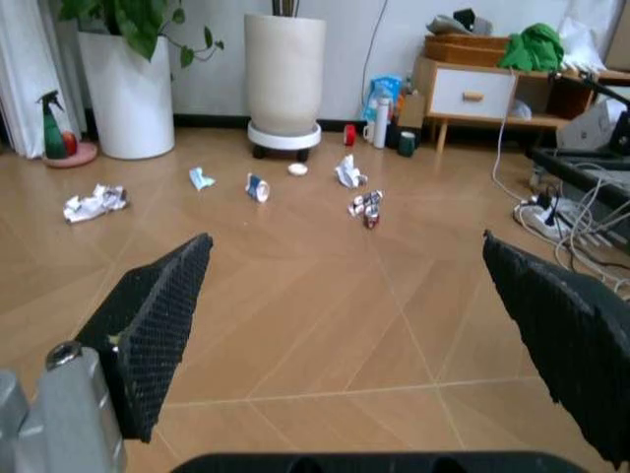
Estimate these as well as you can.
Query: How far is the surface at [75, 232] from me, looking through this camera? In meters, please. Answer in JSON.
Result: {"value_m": 1.04}
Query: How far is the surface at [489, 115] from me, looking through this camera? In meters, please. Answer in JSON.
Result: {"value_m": 1.87}
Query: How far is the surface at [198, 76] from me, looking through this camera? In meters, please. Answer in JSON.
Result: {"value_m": 1.93}
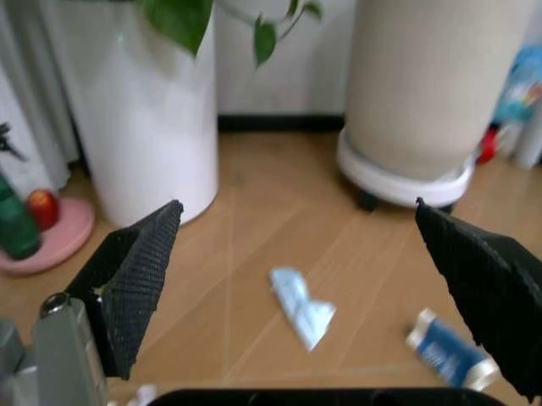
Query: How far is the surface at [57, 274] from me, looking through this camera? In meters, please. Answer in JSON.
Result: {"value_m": 0.63}
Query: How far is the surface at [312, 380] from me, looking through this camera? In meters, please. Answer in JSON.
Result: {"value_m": 0.49}
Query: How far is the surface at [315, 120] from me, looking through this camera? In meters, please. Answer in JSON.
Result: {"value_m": 1.18}
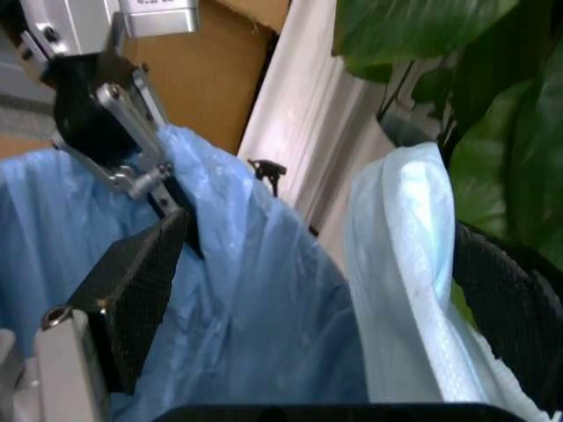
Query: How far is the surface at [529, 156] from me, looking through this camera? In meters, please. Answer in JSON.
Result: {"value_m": 0.27}
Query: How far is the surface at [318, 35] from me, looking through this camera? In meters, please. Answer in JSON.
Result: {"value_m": 0.65}
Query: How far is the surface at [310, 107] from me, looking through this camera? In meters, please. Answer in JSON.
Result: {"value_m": 0.69}
